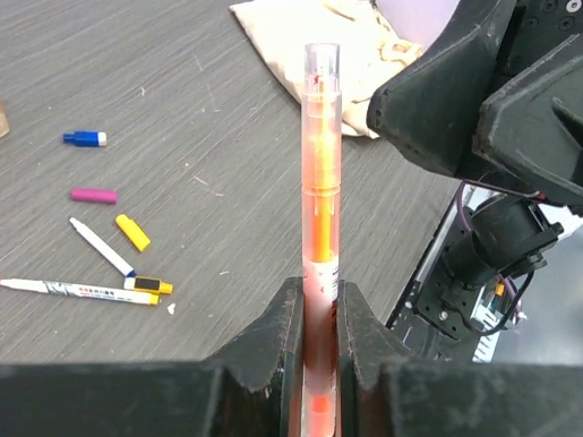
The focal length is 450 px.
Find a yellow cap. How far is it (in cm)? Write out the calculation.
Location: (133, 231)
Endpoints: (119, 215), (146, 247)
Size in pixels = √((146 − 119)² + (247 − 215)²) = 42 px
Physical size ≈ 4.2 cm
Depth = focal length × physical size ÷ size in pixels = 450 × 4.2 ÷ 42 = 45.0 cm
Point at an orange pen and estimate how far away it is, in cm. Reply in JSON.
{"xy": [320, 97], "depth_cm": 10.4}
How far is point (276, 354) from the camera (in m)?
0.085
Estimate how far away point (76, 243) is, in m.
0.418
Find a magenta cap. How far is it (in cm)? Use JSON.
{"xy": [79, 194], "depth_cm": 43.3}
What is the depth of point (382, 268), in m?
0.542
